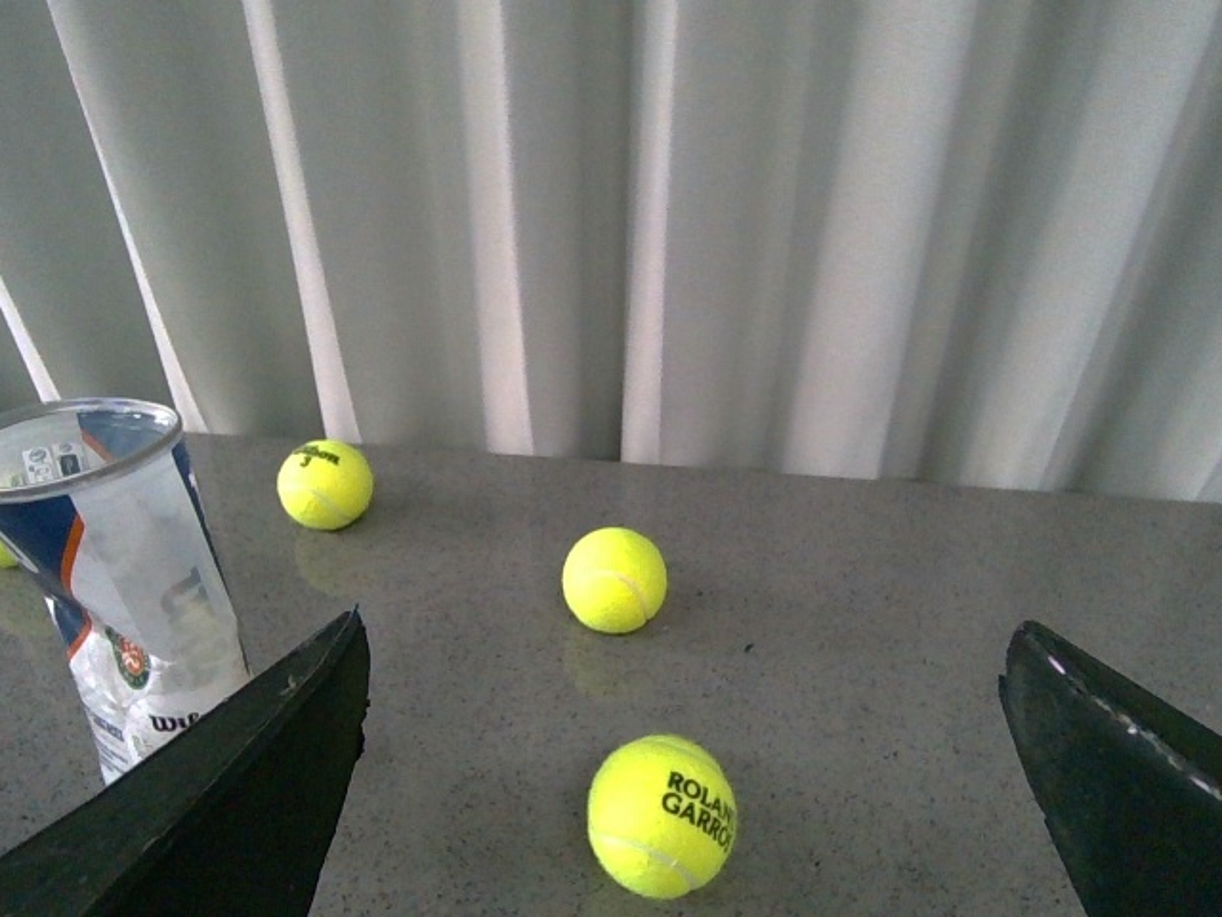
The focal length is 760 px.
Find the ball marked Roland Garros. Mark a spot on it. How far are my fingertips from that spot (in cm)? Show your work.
Where the fingertips would meet: pixel (671, 638), depth ≈ 10.0 cm
Ball marked Roland Garros: pixel (663, 814), depth ≈ 31.0 cm
Forward = object depth - fingertip depth = 31.0 - 10.0 = 21.0 cm
Right of the fingertips ≈ 1.3 cm
Down from the fingertips ≈ 11.9 cm
Straight-line distance = √(forward² + right² + down²) = √(21.0² + 1.3² + 11.9²) = 24.2 cm
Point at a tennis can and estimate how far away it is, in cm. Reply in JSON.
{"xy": [117, 572], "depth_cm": 26.2}
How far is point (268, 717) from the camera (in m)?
0.08
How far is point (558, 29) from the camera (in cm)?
53.4
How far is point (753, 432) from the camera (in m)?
0.71
